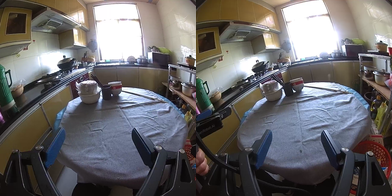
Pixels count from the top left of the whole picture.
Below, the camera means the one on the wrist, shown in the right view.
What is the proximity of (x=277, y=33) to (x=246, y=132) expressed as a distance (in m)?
2.354

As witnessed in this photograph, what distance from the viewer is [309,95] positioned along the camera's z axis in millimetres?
704

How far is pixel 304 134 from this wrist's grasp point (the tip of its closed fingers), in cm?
26.5

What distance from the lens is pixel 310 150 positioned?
0.934 feet

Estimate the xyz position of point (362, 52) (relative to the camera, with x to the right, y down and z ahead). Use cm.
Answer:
(134.9, -95.6, 132.1)

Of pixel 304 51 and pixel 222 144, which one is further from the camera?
pixel 304 51

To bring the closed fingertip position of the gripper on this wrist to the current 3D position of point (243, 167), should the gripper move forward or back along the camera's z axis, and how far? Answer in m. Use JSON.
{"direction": "back", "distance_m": 0.074}

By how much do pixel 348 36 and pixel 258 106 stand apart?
236.1 centimetres

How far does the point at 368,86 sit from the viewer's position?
1.019 meters

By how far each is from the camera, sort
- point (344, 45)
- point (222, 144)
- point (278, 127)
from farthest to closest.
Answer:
1. point (344, 45)
2. point (222, 144)
3. point (278, 127)

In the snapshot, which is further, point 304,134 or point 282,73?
point 282,73

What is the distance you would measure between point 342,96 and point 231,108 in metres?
0.857

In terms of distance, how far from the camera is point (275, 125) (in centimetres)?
46.6

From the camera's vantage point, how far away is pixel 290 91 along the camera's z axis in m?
0.781

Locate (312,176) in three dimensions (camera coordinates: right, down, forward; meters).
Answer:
(0.055, 0.239, 0.203)

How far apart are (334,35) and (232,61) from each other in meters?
2.209

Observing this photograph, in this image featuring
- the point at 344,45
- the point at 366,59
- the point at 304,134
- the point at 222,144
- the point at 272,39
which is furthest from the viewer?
the point at 272,39

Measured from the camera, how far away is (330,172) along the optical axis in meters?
0.210

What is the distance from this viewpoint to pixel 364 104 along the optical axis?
42.7 centimetres

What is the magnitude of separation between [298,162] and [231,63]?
1.553 m

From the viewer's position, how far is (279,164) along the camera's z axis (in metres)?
0.257

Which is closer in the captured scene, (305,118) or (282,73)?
(305,118)

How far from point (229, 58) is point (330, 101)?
1520 millimetres

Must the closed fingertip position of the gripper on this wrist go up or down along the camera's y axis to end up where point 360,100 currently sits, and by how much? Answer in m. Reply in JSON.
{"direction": "up", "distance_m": 0.045}

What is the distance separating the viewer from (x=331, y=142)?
0.288 ft

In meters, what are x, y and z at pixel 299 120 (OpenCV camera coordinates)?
(0.029, 0.115, 0.459)

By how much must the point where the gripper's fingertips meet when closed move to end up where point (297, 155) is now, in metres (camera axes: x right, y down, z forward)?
(0.008, 0.152, 0.157)
